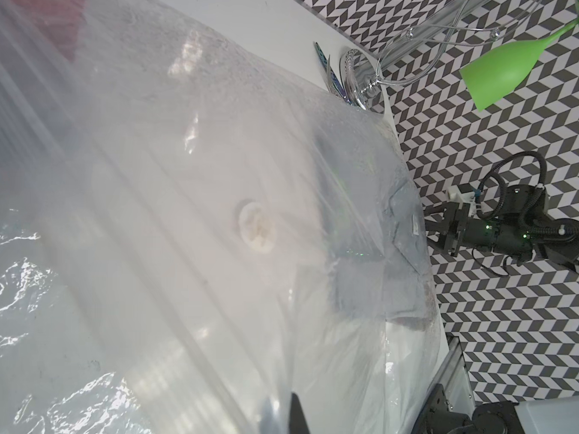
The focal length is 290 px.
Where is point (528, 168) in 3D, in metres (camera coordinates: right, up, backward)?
(0.505, 0.097, -0.696)

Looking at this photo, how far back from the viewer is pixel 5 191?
0.17 metres

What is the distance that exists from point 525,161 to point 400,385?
20.89 inches

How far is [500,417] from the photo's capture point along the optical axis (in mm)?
490

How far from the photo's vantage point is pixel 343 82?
0.65 meters

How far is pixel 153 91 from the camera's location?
10.97 inches

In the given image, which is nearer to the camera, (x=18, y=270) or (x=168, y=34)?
(x=18, y=270)

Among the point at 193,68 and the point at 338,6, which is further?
the point at 338,6

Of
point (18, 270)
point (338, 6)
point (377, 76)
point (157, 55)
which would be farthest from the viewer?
point (377, 76)

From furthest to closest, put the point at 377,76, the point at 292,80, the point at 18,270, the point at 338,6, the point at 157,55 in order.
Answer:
the point at 377,76 > the point at 338,6 > the point at 292,80 > the point at 157,55 > the point at 18,270

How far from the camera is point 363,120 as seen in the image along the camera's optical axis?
1.959 feet

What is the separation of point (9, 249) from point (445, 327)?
951mm

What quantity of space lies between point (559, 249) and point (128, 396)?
0.68 m

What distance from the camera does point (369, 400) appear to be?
0.44m

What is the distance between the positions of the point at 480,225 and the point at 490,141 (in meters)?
0.23

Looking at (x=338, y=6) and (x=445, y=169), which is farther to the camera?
(x=445, y=169)

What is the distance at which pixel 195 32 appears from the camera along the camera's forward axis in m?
0.34

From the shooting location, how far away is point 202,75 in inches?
13.00

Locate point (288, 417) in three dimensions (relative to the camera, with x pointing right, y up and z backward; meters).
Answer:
(-0.001, -0.050, -0.076)

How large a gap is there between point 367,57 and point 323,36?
170 mm

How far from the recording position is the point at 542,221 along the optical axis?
1.927ft

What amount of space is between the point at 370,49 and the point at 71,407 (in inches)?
35.35

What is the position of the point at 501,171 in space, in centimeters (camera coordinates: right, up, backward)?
(47.1, 9.5, -72.4)
